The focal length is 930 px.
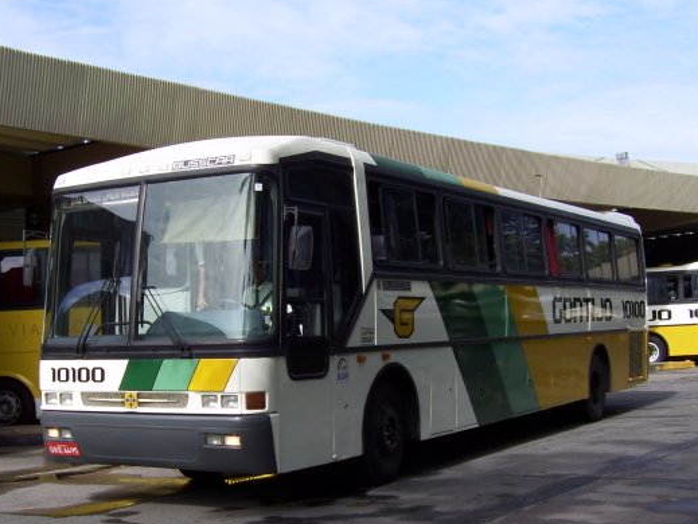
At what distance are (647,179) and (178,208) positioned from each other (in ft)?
79.8

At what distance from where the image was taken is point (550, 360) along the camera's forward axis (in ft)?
41.0

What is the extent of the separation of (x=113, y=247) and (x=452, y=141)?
16089 mm

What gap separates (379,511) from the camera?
7639 mm

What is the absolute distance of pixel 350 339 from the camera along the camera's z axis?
825cm

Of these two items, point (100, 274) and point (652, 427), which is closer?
point (100, 274)

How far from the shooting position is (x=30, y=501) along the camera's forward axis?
341 inches

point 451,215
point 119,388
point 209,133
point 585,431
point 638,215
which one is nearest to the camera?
point 119,388

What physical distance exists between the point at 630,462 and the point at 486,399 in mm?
1740

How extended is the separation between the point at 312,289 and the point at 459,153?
16045mm

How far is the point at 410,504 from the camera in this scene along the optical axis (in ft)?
25.9

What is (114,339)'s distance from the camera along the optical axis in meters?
7.79

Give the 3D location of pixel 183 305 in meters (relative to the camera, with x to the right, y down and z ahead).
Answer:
(-1.35, 0.36, 7.56)

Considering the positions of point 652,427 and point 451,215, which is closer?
point 451,215

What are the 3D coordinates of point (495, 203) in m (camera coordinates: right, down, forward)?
(1.78, -0.71, 11.33)

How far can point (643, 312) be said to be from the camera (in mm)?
16316

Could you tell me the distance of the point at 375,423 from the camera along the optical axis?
341 inches

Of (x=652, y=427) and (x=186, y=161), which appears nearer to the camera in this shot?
(x=186, y=161)

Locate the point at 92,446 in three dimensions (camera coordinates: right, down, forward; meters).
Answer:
(-2.18, 1.57, 7.81)

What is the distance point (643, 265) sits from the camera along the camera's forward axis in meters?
16.7

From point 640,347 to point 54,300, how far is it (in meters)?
11.1

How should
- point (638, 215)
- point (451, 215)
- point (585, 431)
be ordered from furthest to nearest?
point (638, 215) → point (585, 431) → point (451, 215)

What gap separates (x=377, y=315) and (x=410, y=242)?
109cm
